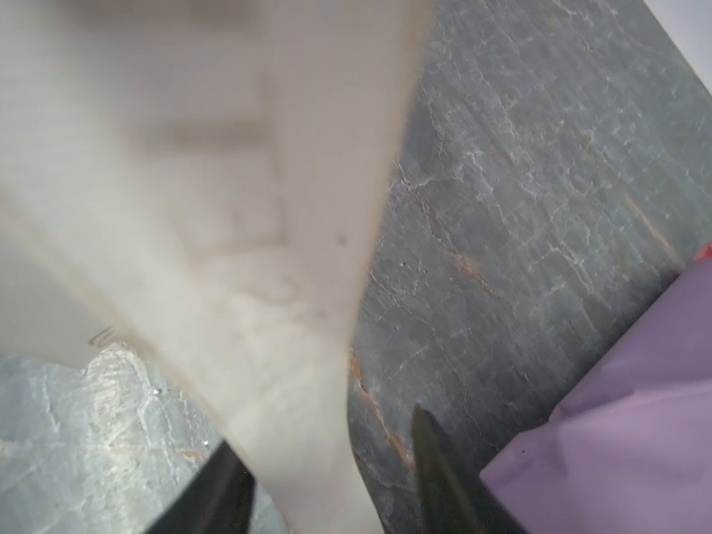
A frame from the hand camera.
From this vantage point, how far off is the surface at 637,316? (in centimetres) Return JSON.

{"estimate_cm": 23.1}

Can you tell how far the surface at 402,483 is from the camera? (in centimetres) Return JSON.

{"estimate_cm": 16.2}

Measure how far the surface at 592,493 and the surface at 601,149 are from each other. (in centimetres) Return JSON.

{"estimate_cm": 26.0}

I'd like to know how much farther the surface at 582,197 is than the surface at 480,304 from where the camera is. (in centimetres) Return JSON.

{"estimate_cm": 4.9}

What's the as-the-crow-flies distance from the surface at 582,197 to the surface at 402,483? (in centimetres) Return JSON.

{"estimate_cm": 23.9}

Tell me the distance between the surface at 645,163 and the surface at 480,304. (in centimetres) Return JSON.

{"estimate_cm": 22.1}

